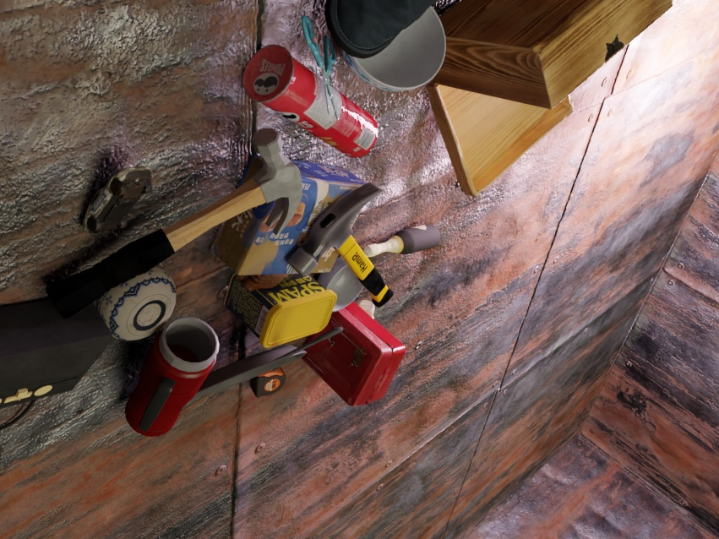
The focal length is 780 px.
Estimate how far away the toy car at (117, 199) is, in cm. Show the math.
Endpoints: (143, 166), (92, 232)
Real size ≈ 9.5 cm
Apparent size = √((143 - 92)² + (232 - 166)²) = 83 px
Distance = focal length · real size / apparent size = 780 · 9.5 / 83 = 89.3 cm
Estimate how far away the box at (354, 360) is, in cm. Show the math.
Endpoints: (313, 336), (382, 397)
Real size ≈ 16.4 cm
Apparent size = √((382 - 313)² + (397 - 336)²) = 92 px
Distance = focal length · real size / apparent size = 780 · 16.4 / 92 = 139.0 cm
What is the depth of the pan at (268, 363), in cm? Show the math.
Endpoints: (202, 383), (340, 332)
Real size ≈ 21.8 cm
Apparent size = √((340 - 202)² + (383 - 332)²) = 147 px
Distance = focal length · real size / apparent size = 780 · 21.8 / 147 = 115.7 cm
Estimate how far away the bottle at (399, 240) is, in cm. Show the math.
Endpoints: (363, 249), (441, 234)
Real size ≈ 14.2 cm
Apparent size = √((441 - 363)² + (249 - 234)²) = 79 px
Distance = focal length · real size / apparent size = 780 · 14.2 / 79 = 140.2 cm
